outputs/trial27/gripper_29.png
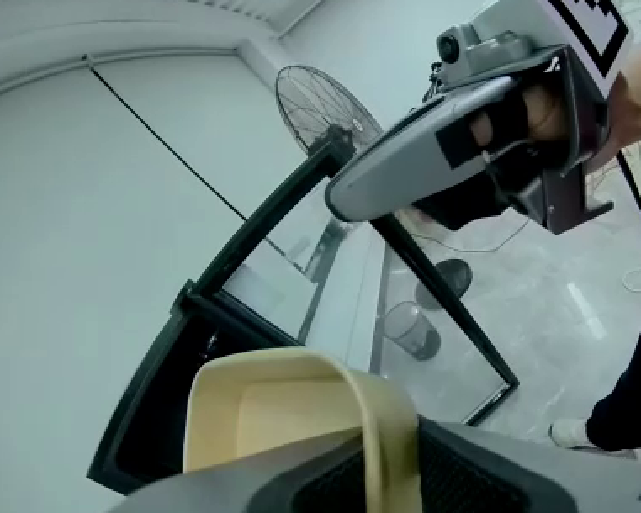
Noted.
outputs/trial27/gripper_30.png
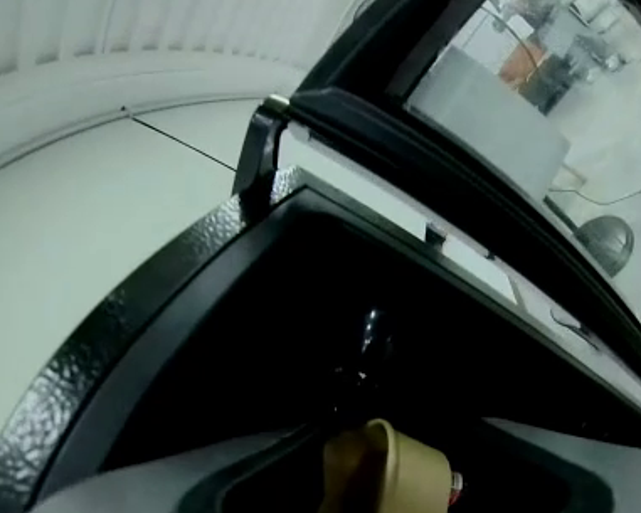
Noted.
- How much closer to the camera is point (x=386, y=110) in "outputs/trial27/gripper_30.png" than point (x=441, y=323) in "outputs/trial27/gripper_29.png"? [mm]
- 531 mm.
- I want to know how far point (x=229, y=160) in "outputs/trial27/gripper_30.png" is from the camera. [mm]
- 1533 mm.
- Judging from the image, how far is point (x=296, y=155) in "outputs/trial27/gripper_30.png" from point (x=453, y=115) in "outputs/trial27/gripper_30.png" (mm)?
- 1971 mm.
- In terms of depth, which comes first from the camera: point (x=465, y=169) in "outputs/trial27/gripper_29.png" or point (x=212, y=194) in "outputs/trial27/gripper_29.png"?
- Point (x=465, y=169) in "outputs/trial27/gripper_29.png".
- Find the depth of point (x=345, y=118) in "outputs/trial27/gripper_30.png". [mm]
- 115 mm.
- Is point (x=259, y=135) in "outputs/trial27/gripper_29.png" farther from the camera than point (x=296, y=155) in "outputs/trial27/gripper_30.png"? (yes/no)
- Yes.
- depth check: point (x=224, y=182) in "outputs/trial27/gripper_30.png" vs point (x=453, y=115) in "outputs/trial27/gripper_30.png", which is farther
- Point (x=224, y=182) in "outputs/trial27/gripper_30.png".
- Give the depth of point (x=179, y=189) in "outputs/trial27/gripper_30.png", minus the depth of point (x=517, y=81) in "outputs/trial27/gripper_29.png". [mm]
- 1081 mm.
